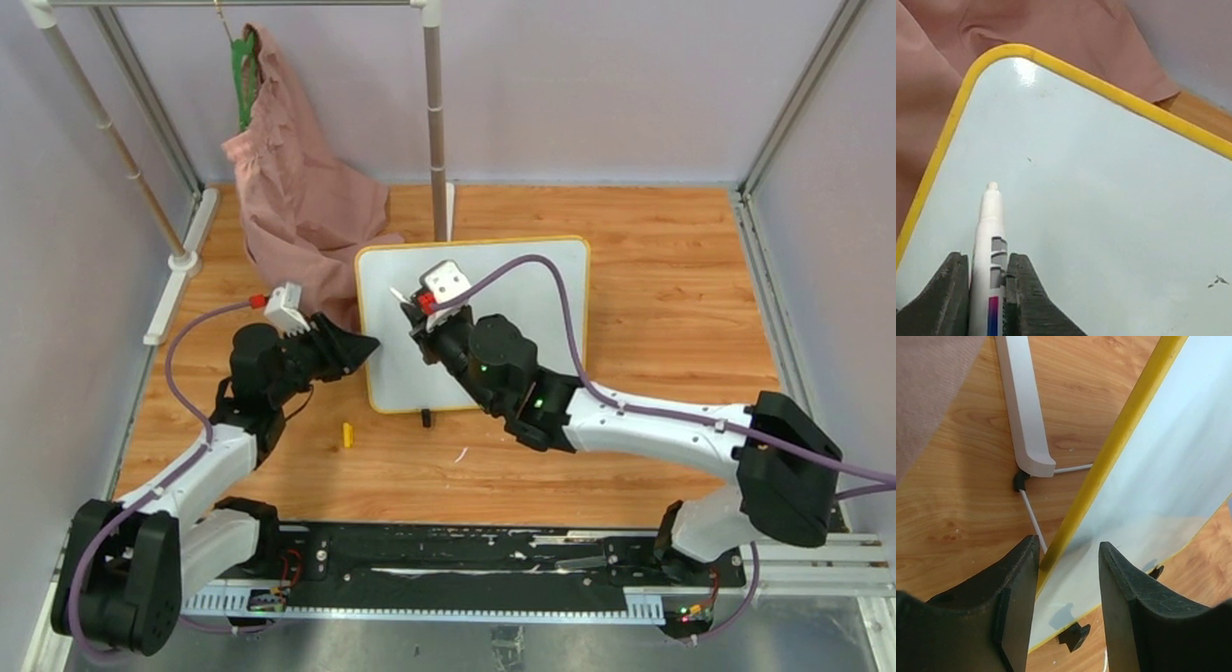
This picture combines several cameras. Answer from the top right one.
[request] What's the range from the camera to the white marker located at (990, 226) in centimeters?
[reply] Around 15.7 cm
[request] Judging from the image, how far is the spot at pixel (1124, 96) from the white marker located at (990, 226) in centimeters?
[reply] Around 9.4 cm
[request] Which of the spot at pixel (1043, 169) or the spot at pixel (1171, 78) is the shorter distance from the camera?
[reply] The spot at pixel (1043, 169)
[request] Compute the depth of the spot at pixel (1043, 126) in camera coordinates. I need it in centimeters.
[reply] Around 23.5 cm
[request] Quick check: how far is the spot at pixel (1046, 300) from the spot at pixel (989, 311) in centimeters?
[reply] Around 1.9 cm
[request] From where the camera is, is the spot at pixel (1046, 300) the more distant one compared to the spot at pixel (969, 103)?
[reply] Nope
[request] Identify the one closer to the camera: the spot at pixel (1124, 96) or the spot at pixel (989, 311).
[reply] The spot at pixel (989, 311)
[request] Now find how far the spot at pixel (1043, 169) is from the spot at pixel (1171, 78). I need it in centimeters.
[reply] Around 48.0 cm
